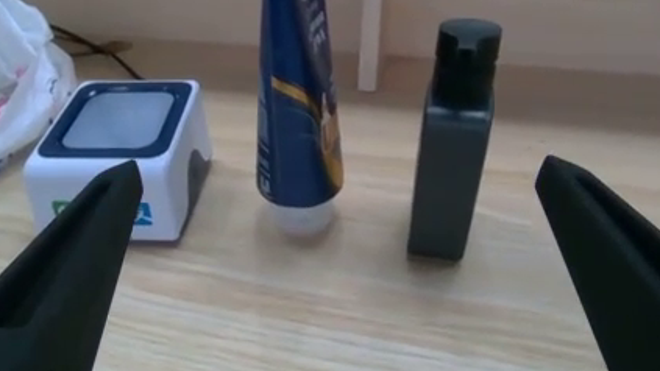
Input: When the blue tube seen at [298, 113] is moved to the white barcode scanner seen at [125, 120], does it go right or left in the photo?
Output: left
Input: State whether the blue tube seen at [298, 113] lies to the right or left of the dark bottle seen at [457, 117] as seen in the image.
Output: left
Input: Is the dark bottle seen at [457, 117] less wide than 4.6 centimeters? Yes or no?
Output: yes
